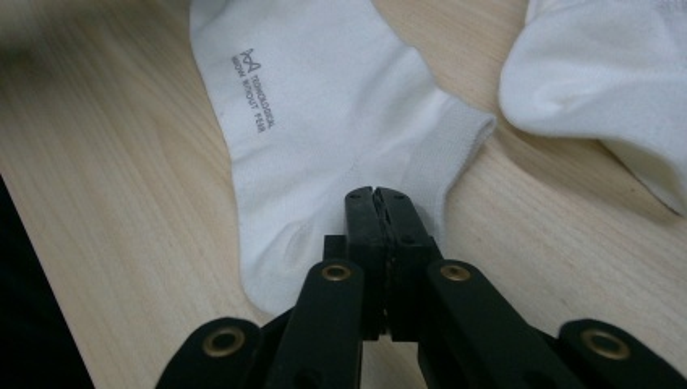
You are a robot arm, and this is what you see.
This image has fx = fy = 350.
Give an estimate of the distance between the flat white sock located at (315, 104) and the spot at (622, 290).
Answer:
109 millimetres
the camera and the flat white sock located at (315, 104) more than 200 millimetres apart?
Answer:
no
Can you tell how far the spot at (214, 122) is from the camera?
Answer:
145 millimetres
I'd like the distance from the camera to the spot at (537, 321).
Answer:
96 millimetres
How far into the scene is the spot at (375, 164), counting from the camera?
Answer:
103 millimetres
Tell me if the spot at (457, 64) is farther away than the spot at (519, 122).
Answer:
yes
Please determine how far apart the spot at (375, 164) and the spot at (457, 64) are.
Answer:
62 millimetres
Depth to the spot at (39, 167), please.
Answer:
153 millimetres
